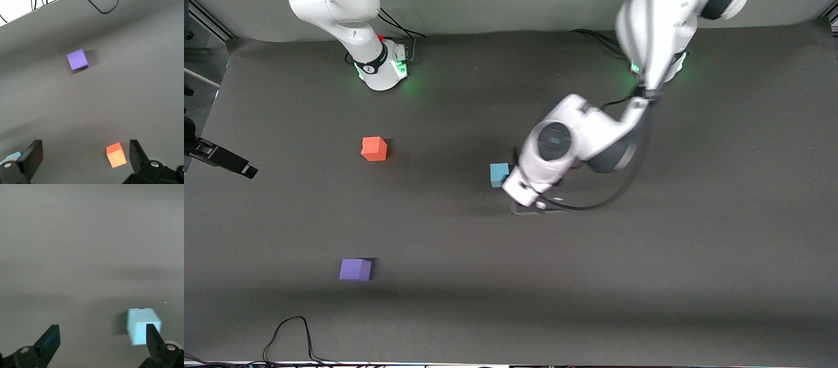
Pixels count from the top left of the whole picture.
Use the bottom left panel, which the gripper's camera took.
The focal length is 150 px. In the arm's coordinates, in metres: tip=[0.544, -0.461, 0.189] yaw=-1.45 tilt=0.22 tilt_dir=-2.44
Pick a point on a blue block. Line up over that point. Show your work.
Blue block: pixel (142, 325)
Where the gripper would land: (98, 283)
Gap right in the image: about 0.085 m
Gap up in the image: about -0.076 m
Image right, in the arm's axes = (cos(yaw), sin(yaw)) = (cos(-1.45), sin(-1.45)) = (0.121, -0.993)
Image up, in the arm's axes = (-sin(yaw), cos(yaw)) = (0.993, 0.121)
Move = gap right * image right + gap up * image up = 0.085 * (0.121, -0.993) + (-0.076) * (0.993, 0.121) = (-0.065, -0.094) m
Target = tip + move = (0.544, -0.461) + (-0.065, -0.094) = (0.479, -0.555) m
Length of the move = sqrt((-0.065)^2 + (-0.094)^2) = 0.114 m
Lined up to begin with (within 0.02 m)? 0.114 >= 0.02, so no
